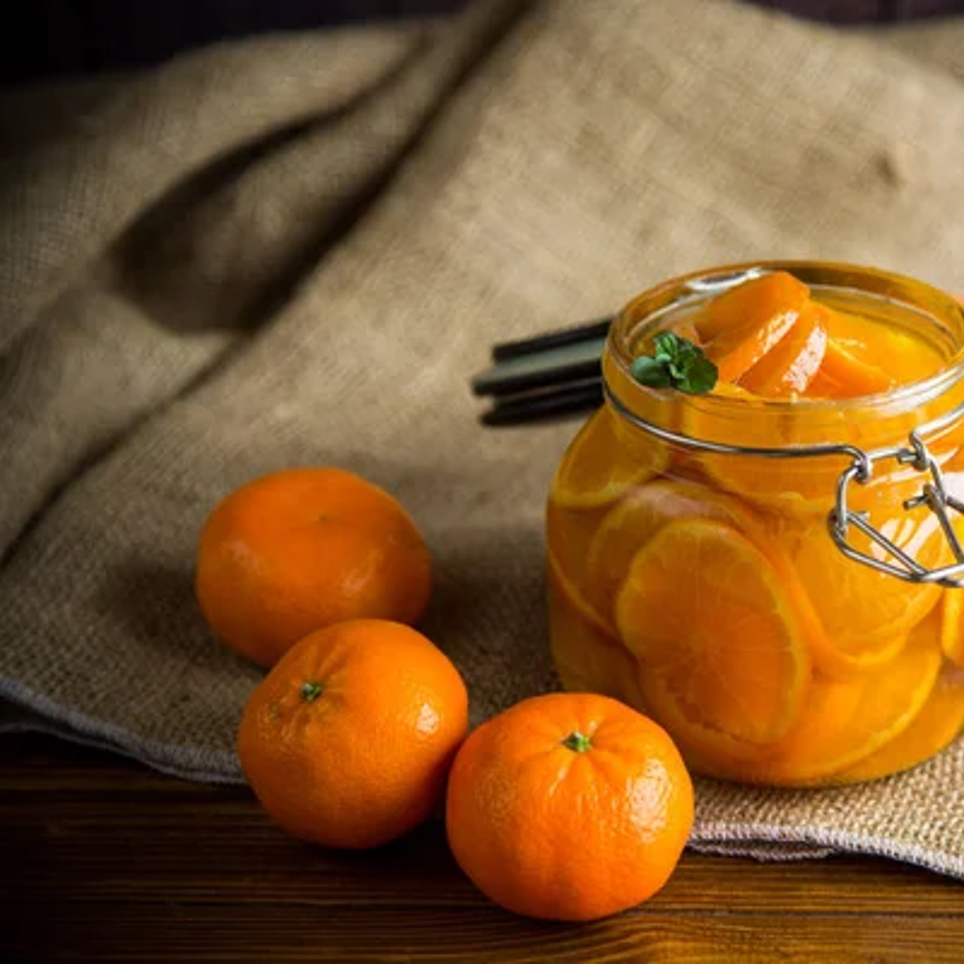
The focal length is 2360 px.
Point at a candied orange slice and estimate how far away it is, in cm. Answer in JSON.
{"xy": [714, 630], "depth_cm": 53.8}
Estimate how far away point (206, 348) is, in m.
0.772
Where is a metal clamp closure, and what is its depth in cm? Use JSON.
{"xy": [863, 475], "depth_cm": 52.8}
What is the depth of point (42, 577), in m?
0.646
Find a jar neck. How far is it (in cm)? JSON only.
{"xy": [806, 410], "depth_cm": 52.7}
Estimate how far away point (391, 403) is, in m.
0.749
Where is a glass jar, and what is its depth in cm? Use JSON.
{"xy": [794, 548], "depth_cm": 53.7}
